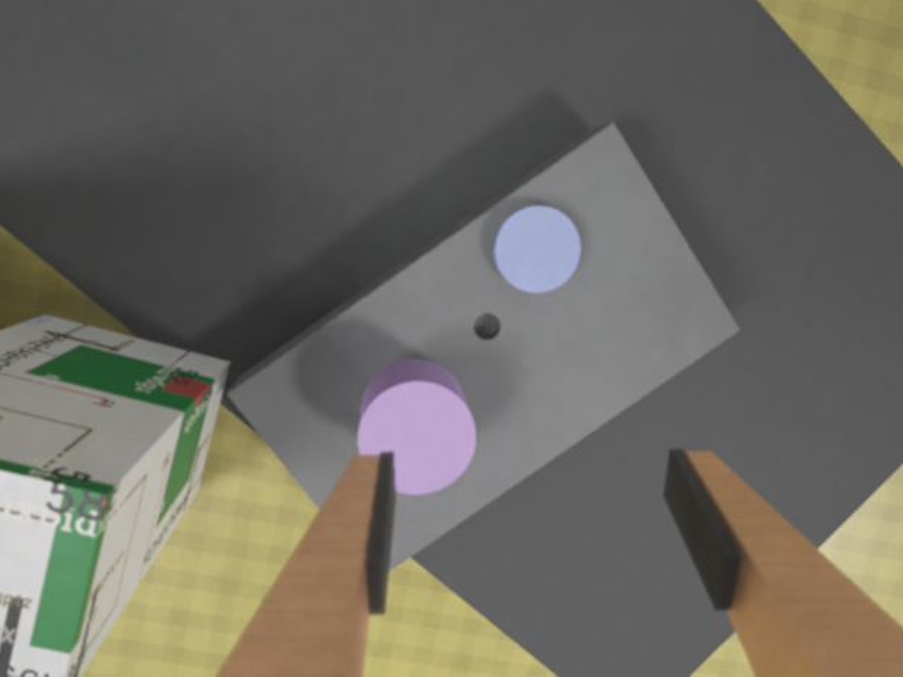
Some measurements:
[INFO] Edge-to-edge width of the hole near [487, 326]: 1 centimeter
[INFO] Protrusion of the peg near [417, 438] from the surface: 3 centimeters
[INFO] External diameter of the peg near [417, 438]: 4 centimeters
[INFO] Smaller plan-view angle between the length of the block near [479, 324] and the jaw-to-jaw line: 34°
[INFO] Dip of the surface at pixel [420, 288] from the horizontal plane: 0°
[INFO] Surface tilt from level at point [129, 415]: 90°
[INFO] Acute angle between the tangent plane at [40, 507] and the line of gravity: 90°
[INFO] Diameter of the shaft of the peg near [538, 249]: 3 centimeters
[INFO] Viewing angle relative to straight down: 12°
